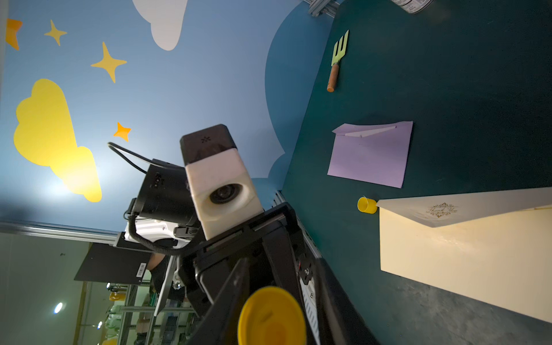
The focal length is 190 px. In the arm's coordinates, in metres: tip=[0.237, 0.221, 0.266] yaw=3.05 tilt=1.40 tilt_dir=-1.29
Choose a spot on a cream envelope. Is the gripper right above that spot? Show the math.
Cream envelope: pixel (470, 243)
Where the gripper would land: (541, 304)
Gap right in the picture ~ -0.023 m
Gap up in the picture ~ 0.057 m
Picture right, in the arm's axes = (cos(yaw), sin(yaw)) = (cos(3.05), sin(3.05)) = (-0.996, 0.091)
Picture up, in the arm's axes = (-sin(yaw), cos(yaw)) = (-0.091, -0.996)
Move = gap right * picture right + gap up * picture up = -0.023 * (-0.996, 0.091) + 0.057 * (-0.091, -0.996) = (0.018, -0.059) m
New position = tip + move = (0.237, 0.221) + (0.018, -0.059) = (0.255, 0.162) m
Distance to move = sqrt(0.018**2 + (-0.059)**2) = 0.062 m
Lined up (within 0.02 m)? 0.062 >= 0.02, so no
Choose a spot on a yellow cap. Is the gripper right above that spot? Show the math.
Yellow cap: pixel (271, 324)
Where the gripper would land: (541, 304)
Gap right in the picture ~ 0.002 m
Gap up in the picture ~ -0.019 m
Picture right, in the arm's axes = (cos(yaw), sin(yaw)) = (cos(3.05), sin(3.05)) = (-0.996, 0.091)
Picture up, in the arm's axes = (-sin(yaw), cos(yaw)) = (-0.091, -0.996)
Move = gap right * picture right + gap up * picture up = 0.002 * (-0.996, 0.091) + (-0.019) * (-0.091, -0.996) = (0.000, 0.019) m
New position = tip + move = (0.237, 0.221) + (0.000, 0.019) = (0.237, 0.240) m
Distance to move = sqrt(0.000**2 + 0.019**2) = 0.019 m
Lined up (within 0.02 m)? 0.019 < 0.02, so yes
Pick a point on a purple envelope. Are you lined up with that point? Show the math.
Purple envelope: pixel (371, 149)
Where the gripper would land: (541, 304)
Gap right in the picture ~ -0.091 m
Gap up in the picture ~ 0.258 m
Picture right, in the arm's axes = (cos(yaw), sin(yaw)) = (cos(3.05), sin(3.05)) = (-0.996, 0.091)
Picture up, in the arm's axes = (-sin(yaw), cos(yaw)) = (-0.091, -0.996)
Move = gap right * picture right + gap up * picture up = -0.091 * (-0.996, 0.091) + 0.258 * (-0.091, -0.996) = (0.067, -0.265) m
New position = tip + move = (0.237, 0.221) + (0.067, -0.265) = (0.304, -0.044) m
Distance to move = sqrt(0.067**2 + (-0.265)**2) = 0.273 m
Lined up (within 0.02 m)? 0.273 >= 0.02, so no
